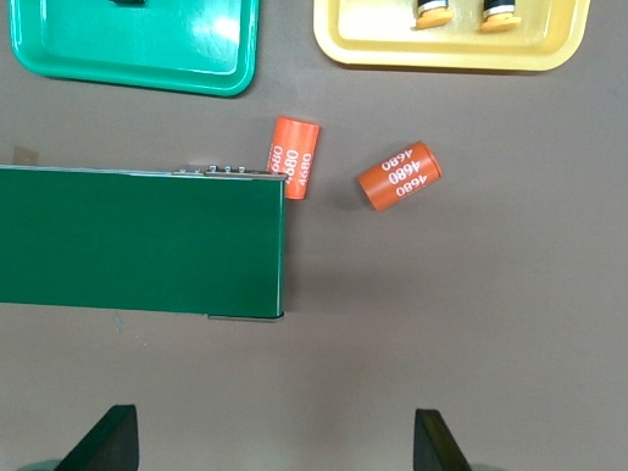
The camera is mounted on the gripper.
1. 14 in: is the surface at 76,316 farther than that from the camera? Return a boolean.
true
2. How far is the surface at 82,294 from where the picture was taken in inches? Roughly is fine.
roughly 20 in
3. Let me know whether the surface at 322,215 is farther from the camera than 39 in. Return a boolean.
false
4. Which is the more distant of the surface at 470,286 and the surface at 490,56?
the surface at 470,286
5. Looking at this photo, what's the depth of the surface at 511,175 in inches? Roughly is fine.
roughly 21 in
6. Find the distance between the surface at 192,72 and the camera. Report lengths in inches. Roughly is fine.
roughly 20 in
